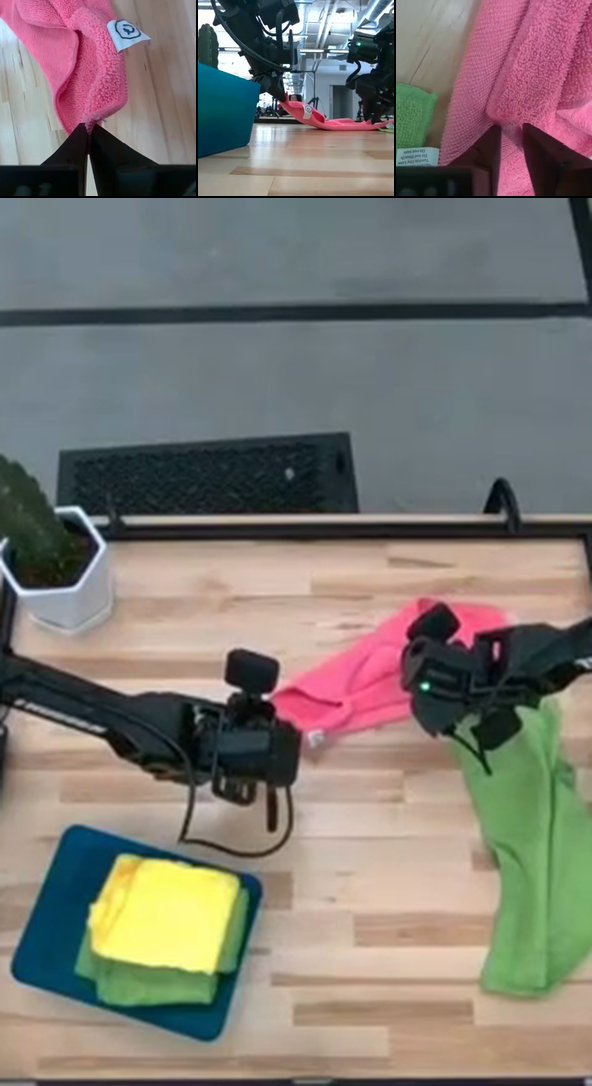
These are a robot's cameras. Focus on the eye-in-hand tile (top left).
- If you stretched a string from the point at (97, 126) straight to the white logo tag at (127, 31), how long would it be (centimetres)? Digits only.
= 7.6
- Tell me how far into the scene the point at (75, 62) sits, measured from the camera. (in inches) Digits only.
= 6.6
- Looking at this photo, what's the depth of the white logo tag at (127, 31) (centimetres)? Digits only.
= 13.2
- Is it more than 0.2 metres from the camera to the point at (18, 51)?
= Yes
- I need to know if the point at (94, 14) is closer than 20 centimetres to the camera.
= Yes
